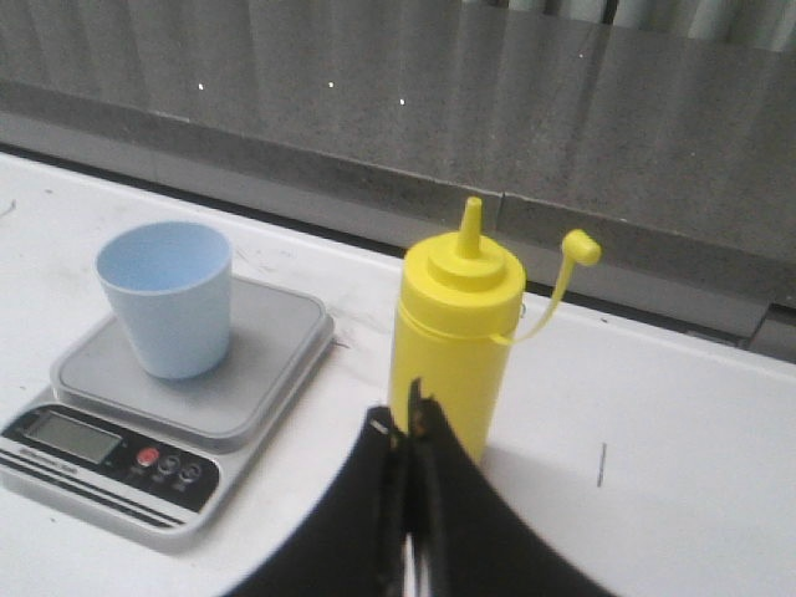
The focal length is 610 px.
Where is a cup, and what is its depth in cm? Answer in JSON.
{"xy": [164, 273], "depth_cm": 39.0}
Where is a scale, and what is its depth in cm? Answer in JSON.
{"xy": [133, 453], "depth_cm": 36.6}
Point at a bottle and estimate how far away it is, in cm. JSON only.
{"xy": [463, 285], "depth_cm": 28.7}
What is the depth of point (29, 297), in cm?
50.6
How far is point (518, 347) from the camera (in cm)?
50.0
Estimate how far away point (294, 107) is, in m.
0.621
